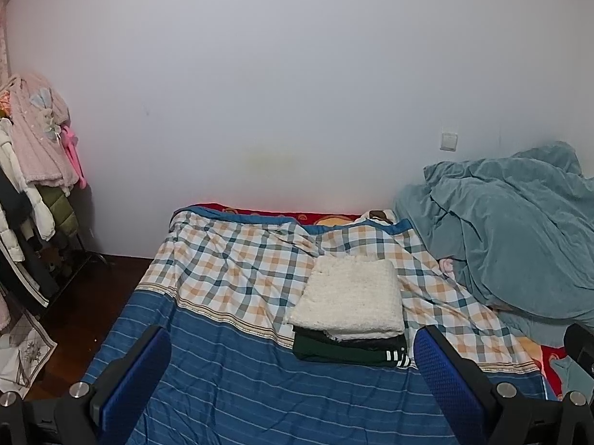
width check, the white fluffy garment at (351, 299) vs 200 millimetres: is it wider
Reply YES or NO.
YES
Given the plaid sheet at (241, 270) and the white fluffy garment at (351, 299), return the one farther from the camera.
The plaid sheet is the more distant one.
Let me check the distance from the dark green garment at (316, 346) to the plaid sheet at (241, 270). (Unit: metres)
Best guess: 0.553 metres.
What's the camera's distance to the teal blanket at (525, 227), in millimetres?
I'd say 916 millimetres.
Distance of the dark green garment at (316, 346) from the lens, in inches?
Its depth is about 38.0 inches.
